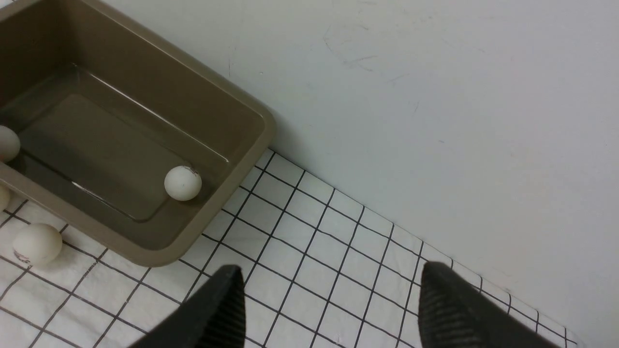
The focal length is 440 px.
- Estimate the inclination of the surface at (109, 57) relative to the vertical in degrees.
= 9
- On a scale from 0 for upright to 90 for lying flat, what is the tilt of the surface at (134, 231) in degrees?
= 90
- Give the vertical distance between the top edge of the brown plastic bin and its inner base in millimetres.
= 88
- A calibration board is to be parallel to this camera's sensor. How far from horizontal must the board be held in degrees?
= 38
